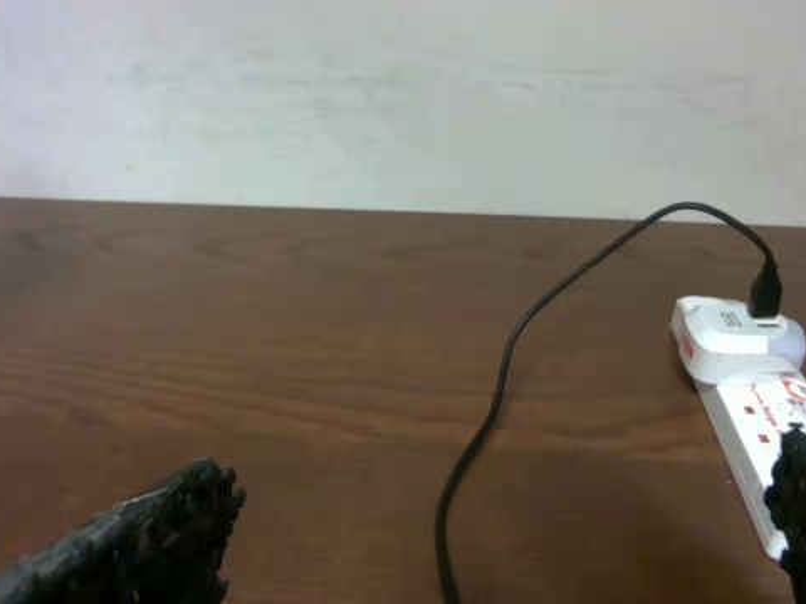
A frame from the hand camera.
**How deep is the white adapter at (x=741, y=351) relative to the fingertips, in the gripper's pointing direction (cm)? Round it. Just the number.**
21

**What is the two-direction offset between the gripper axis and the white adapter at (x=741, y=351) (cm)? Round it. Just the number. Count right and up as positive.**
(15, -9)

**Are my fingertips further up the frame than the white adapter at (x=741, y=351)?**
no

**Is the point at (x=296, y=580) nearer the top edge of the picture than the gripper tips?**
no

